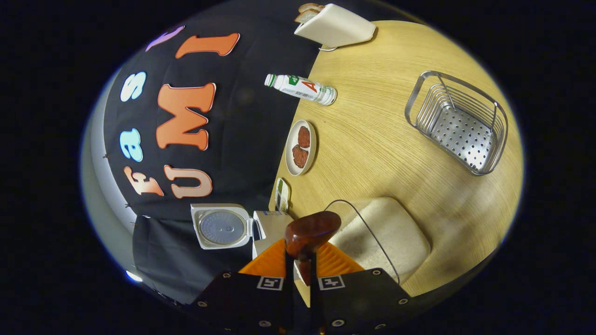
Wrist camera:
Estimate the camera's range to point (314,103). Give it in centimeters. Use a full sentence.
Point (314,103) is at a depth of 47.8 centimeters.

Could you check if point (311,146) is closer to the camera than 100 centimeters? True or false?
True

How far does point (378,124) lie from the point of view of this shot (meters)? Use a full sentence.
In this image, the depth of point (378,124) is roughly 0.242 meters.

